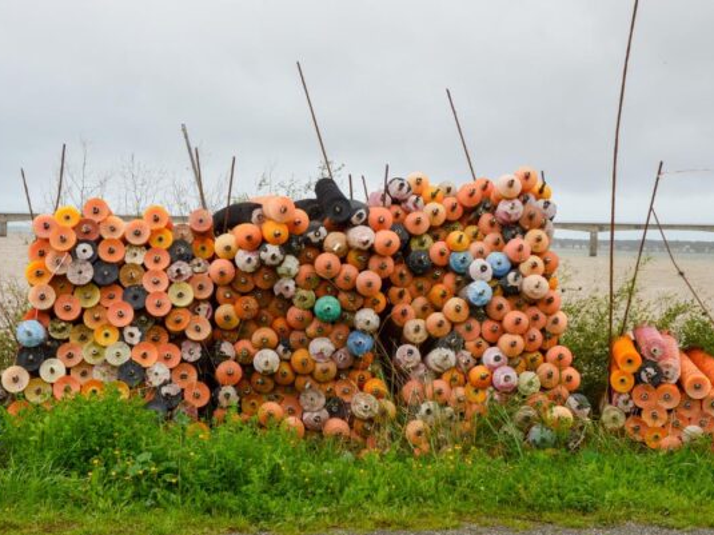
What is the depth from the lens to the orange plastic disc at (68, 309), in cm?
773.0
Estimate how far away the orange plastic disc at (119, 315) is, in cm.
777.0
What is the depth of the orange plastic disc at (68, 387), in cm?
770.3
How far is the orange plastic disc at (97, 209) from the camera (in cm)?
791.8
